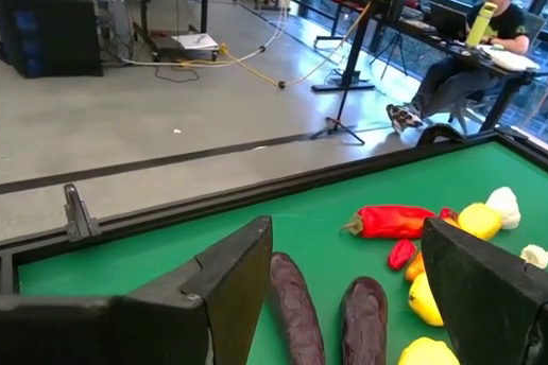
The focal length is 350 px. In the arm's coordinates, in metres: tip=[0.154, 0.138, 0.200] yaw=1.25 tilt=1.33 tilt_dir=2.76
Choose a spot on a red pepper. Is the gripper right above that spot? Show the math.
Red pepper: pixel (388, 221)
Spot straight below the gripper: below the image
Error right in the image ≈ 0.123 m
Error up in the image ≈ 0.226 m
Image right, in the arm's axes = (cos(yaw), sin(yaw)) = (cos(1.25), sin(1.25)) = (0.315, 0.949)
Image up, in the arm's axes = (-sin(yaw), cos(yaw)) = (-0.949, 0.315)
Move = error right × image right + error up × image up = 0.123 × (0.315, 0.949) + 0.226 × (-0.949, 0.315) = (-0.176, 0.188) m
New position = tip + move = (0.154, 0.138) + (-0.176, 0.188) = (-0.022, 0.326) m
Length of the move = √((-0.176)² + 0.188²) = 0.258 m
Lined up (within 0.02 m)? 0.258 ≥ 0.02, so no
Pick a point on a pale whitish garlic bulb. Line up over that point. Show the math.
Pale whitish garlic bulb: pixel (536, 255)
Spot straight below the gripper: below the image
Error right in the image ≈ 0.304 m
Error up in the image ≈ 0.204 m
Image right, in the arm's axes = (cos(yaw), sin(yaw)) = (cos(1.25), sin(1.25)) = (0.315, 0.949)
Image up, in the arm's axes = (-sin(yaw), cos(yaw)) = (-0.949, 0.315)
Move = error right × image right + error up × image up = 0.304 × (0.315, 0.949) + 0.204 × (-0.949, 0.315) = (-0.098, 0.353) m
New position = tip + move = (0.154, 0.138) + (-0.098, 0.353) = (0.056, 0.491) m
Length of the move = √((-0.098)² + 0.353²) = 0.366 m
Lined up already (within 0.02 m)? 0.366 ≥ 0.02, so no
